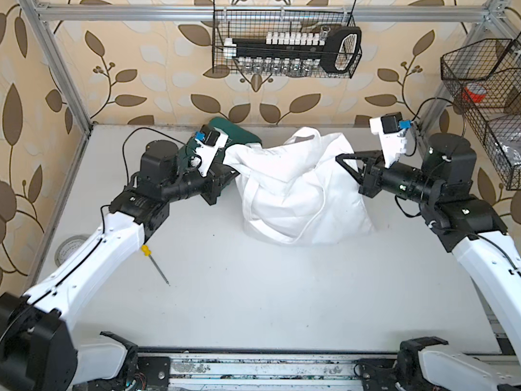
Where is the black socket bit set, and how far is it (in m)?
(337, 50), 0.852 m
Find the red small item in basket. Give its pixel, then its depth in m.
(476, 92), 0.891 m
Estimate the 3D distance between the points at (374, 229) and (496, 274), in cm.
41.9
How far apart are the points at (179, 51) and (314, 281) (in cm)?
73.7
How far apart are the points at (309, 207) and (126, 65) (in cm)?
70.3
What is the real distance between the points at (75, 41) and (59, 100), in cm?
21.0
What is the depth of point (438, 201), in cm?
55.3
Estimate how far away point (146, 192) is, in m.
0.620
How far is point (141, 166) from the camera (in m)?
0.597
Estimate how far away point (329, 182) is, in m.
0.728
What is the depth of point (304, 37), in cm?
82.7
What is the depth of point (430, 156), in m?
0.556
